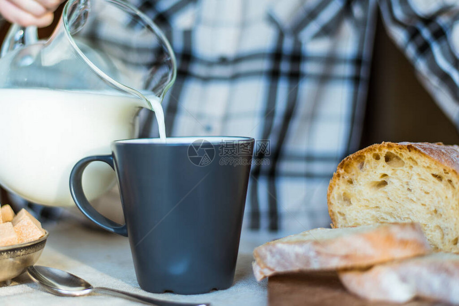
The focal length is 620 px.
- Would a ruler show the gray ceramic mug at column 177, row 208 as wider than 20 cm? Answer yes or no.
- No
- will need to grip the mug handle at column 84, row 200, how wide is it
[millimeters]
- 35 mm
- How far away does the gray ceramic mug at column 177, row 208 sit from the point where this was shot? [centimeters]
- 38.2 cm
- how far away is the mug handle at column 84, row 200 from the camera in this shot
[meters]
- 0.429 m
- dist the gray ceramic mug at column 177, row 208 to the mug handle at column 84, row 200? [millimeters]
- 83 mm
